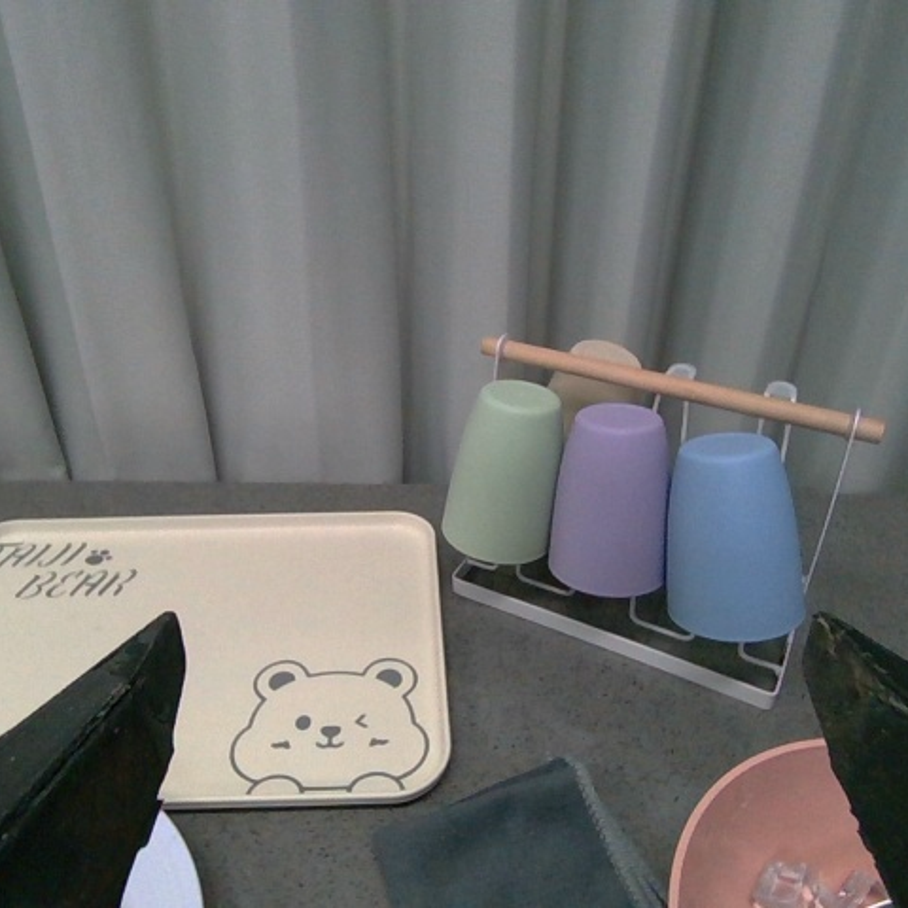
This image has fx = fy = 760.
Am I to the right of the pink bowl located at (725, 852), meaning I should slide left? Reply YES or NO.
NO
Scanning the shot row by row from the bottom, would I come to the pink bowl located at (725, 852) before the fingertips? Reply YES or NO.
YES
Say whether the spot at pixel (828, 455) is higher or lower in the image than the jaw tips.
Higher
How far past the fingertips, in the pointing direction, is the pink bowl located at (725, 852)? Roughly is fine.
Approx. 11 cm
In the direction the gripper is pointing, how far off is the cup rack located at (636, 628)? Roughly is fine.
Approx. 31 cm
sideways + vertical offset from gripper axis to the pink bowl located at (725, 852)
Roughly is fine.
12 cm to the right and 23 cm down
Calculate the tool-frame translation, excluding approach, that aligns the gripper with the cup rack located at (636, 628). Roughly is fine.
14 cm to the right and 28 cm down
